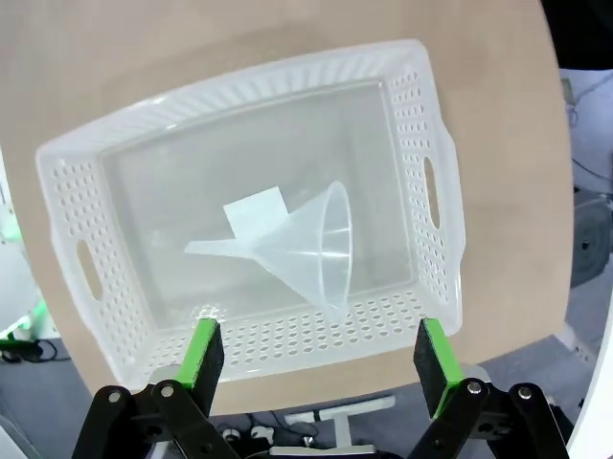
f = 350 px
* **distance from camera to the spot at pixel (378, 17) (cm):** 25.8
* **depth to the spot at pixel (324, 123) (cm):** 28.1
* **small white slip visible:** Yes
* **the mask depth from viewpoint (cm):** Not in view
